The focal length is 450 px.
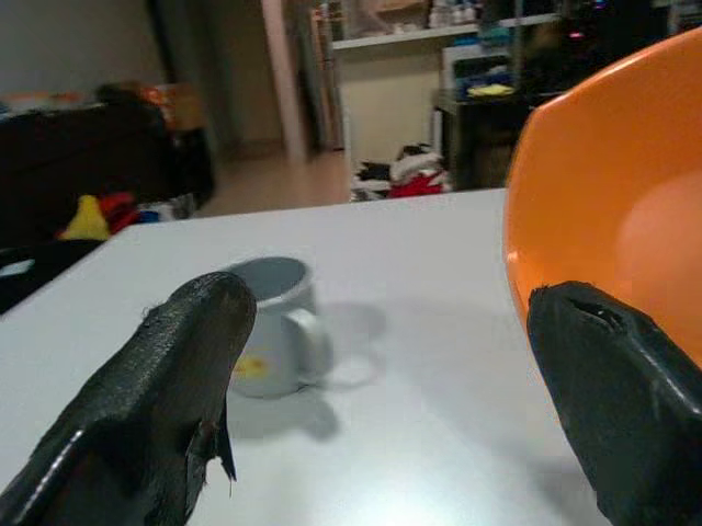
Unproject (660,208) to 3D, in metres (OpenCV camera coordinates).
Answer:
(0.133, -0.025, 0.193)

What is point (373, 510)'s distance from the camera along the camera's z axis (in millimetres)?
231

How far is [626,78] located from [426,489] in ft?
0.716

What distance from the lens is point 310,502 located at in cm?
23.9

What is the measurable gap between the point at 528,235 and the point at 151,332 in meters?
0.163

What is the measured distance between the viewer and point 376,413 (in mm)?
293

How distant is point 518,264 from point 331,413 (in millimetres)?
172

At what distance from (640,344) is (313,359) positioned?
0.249 meters

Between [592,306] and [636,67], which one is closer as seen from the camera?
[592,306]

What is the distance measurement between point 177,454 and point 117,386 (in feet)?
0.045

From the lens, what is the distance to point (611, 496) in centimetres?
7.1

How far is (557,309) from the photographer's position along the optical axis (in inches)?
3.39

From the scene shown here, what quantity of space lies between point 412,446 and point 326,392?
7.8 cm

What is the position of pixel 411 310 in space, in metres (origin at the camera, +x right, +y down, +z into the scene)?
(0.050, 0.041, 0.400)

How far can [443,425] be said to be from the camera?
0.902 feet

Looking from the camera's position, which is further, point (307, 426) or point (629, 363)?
point (307, 426)

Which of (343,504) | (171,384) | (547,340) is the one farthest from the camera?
(343,504)

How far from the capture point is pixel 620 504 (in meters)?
0.069

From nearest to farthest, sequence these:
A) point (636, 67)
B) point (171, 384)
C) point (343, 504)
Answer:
point (171, 384) < point (636, 67) < point (343, 504)

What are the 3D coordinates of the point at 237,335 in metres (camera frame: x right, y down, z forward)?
(-0.025, 0.015, 0.093)

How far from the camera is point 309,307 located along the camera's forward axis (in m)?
0.311

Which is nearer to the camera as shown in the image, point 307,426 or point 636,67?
point 636,67

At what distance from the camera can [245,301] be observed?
0.099 m
